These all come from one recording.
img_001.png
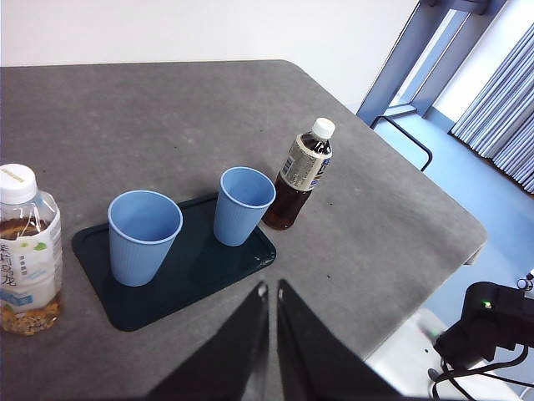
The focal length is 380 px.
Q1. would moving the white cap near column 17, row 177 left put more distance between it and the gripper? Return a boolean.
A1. true

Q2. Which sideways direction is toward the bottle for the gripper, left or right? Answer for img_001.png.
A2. left

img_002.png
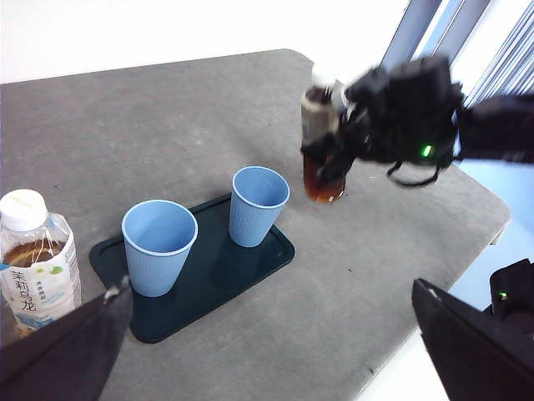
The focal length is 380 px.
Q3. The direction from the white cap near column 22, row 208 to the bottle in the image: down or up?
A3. down

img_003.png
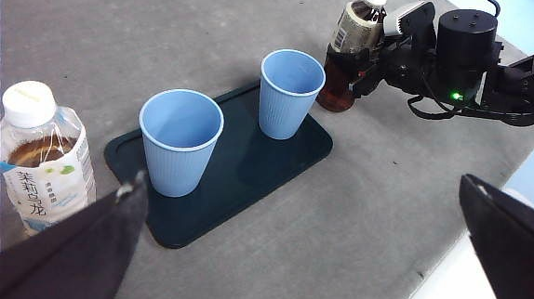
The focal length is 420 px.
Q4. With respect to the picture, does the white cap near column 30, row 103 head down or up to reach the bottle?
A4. up

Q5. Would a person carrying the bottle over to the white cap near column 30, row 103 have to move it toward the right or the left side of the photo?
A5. left

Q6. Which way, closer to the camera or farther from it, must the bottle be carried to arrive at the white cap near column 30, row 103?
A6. closer

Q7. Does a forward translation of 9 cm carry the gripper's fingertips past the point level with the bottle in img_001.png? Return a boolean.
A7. false

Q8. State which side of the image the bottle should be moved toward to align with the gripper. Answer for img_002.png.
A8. right

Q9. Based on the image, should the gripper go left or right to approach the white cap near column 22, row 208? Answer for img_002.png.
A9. left

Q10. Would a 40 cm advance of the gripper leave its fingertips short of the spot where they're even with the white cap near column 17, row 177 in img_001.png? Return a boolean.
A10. false

